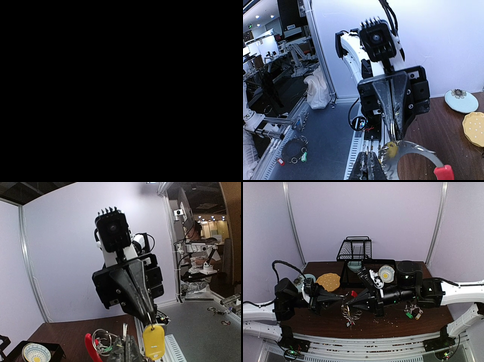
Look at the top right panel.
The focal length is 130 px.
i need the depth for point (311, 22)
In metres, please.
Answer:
About 0.528 m.
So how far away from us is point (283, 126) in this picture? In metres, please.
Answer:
About 0.609 m.
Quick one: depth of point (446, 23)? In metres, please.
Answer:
About 0.481 m.
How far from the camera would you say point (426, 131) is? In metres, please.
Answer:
About 0.460 m.
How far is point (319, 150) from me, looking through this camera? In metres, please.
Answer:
About 0.466 m.
